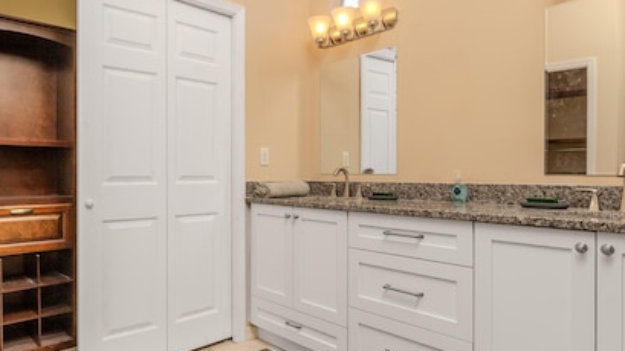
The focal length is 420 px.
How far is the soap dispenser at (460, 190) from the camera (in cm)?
226.2
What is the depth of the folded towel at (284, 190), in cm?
271.1
